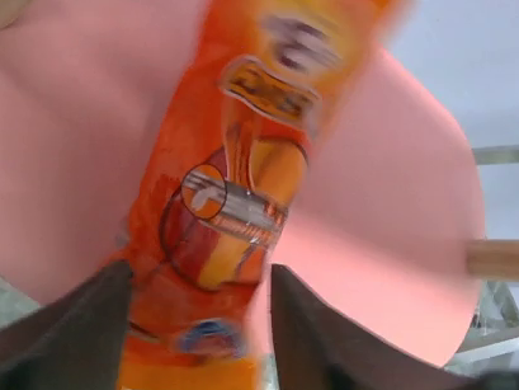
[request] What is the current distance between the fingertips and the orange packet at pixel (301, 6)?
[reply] I estimate 79 mm.
